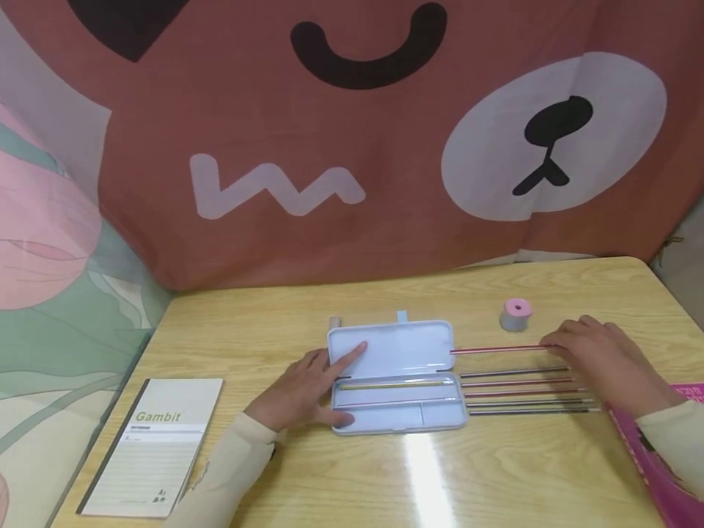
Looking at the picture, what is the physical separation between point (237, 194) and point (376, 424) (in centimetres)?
46.2

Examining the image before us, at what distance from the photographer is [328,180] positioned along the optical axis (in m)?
0.56

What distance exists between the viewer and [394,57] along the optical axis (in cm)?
42.2

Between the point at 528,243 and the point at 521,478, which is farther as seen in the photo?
the point at 528,243

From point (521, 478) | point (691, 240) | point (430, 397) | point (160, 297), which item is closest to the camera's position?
point (521, 478)

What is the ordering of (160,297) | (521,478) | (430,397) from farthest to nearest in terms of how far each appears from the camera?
1. (160,297)
2. (430,397)
3. (521,478)

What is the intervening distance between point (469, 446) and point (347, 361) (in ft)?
0.72

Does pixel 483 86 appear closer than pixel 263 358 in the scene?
Yes

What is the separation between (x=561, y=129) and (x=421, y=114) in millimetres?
210

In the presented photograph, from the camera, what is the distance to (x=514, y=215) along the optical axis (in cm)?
60.6

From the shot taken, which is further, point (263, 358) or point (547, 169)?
point (263, 358)

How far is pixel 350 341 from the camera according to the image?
57.3 cm

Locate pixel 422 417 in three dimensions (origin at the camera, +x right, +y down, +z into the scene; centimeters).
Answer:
(10.5, 25.4, 51.1)

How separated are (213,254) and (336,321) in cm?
28.2

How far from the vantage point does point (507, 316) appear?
588 millimetres

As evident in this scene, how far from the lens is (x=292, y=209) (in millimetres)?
608

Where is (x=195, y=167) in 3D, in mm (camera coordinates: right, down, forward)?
(-245, -168, 555)

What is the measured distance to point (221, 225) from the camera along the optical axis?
64.1 centimetres

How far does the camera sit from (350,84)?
44.9 cm

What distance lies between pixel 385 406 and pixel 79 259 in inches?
21.47

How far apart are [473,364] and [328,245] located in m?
0.35

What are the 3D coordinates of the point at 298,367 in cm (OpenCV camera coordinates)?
(-8.5, 18.3, 55.6)

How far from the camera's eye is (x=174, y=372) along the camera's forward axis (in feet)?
2.08
